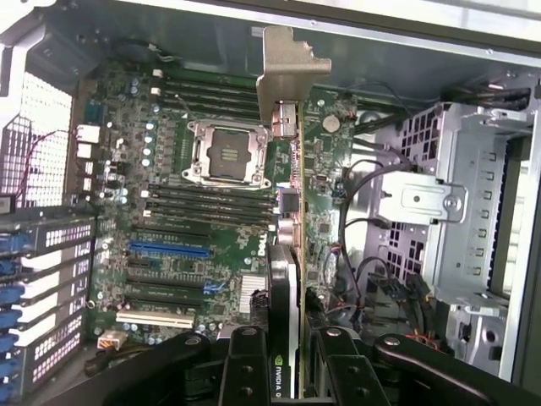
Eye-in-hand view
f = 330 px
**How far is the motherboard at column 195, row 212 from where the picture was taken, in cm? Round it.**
Approx. 38 cm

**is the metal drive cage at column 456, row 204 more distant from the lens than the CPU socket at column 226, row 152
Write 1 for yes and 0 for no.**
0

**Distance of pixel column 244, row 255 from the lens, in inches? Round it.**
Approx. 15 in

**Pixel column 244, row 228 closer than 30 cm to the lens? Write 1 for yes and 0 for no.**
0

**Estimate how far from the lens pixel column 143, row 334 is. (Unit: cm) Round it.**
Approx. 39 cm

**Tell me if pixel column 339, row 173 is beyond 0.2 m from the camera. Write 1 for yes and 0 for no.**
1

